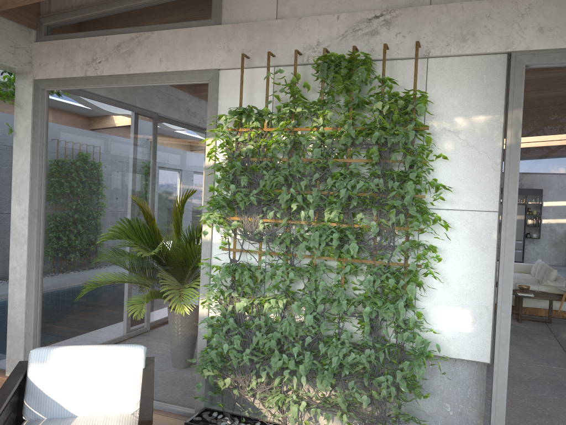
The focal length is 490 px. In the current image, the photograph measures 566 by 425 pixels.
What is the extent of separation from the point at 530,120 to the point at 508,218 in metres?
0.61

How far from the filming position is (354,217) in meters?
3.31

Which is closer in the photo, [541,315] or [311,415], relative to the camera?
[541,315]

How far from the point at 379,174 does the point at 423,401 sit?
5.03 feet

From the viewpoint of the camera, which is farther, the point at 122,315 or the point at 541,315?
the point at 122,315

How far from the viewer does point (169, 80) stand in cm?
382

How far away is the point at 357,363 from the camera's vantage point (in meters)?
3.19

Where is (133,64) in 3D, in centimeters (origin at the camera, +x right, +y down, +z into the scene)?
(-120, -118, 392)

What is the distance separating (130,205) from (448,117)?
252cm

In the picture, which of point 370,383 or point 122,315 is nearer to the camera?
point 370,383

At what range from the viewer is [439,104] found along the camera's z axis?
10.3 ft

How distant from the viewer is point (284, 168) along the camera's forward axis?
3.34 m

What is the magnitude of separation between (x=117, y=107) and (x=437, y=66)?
99.4 inches

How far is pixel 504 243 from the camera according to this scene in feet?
9.78

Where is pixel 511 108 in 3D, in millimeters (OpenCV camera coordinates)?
(1380, -631, 2967)

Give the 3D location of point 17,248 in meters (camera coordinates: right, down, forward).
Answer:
(-2.36, 0.32, 4.37)

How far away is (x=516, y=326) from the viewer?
3000 millimetres

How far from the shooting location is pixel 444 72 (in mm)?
3122

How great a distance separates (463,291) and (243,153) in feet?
5.63

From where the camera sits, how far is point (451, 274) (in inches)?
122

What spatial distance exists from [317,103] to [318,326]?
1473 millimetres

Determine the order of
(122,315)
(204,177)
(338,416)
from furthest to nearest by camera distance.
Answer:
(122,315)
(204,177)
(338,416)

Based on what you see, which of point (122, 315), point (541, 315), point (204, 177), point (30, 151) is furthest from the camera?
point (30, 151)
